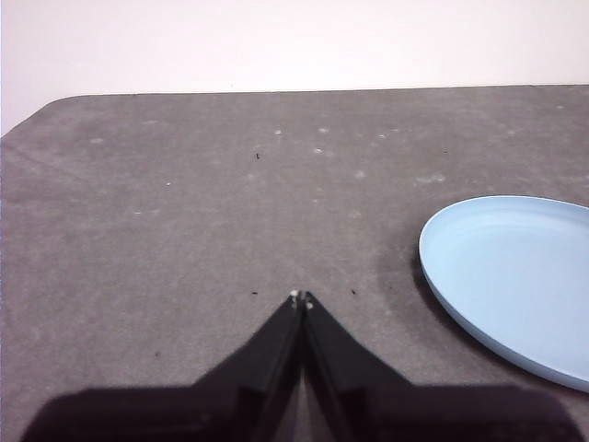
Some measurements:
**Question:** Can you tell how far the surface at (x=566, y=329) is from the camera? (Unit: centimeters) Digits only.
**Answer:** 27.3

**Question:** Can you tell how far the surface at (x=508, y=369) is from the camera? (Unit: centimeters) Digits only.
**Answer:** 25.1

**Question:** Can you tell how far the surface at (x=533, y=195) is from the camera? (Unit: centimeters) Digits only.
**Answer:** 43.2

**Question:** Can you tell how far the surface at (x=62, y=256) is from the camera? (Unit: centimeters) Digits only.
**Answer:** 34.3

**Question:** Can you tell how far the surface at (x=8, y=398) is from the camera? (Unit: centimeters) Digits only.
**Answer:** 23.5

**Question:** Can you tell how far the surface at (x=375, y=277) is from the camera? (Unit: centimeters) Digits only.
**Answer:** 32.2

